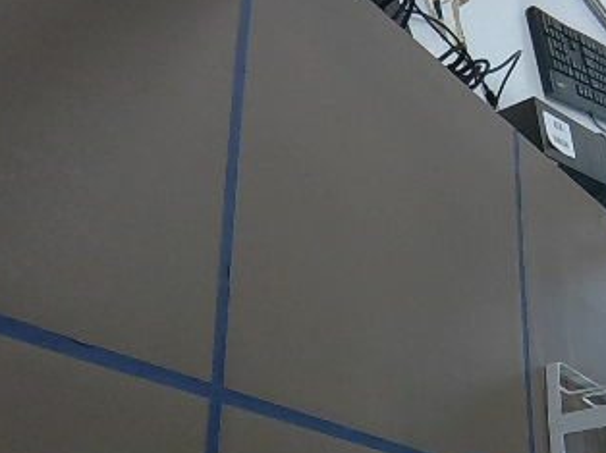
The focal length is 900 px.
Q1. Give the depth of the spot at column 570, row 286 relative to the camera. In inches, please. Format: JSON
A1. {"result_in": 38.8}

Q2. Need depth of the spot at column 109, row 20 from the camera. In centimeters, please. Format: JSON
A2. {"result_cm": 56.7}

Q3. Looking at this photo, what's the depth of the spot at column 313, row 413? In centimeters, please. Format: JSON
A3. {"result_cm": 60.2}

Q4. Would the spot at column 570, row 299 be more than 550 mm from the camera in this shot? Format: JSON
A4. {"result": true}

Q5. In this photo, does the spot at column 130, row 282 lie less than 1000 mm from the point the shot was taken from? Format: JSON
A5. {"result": true}

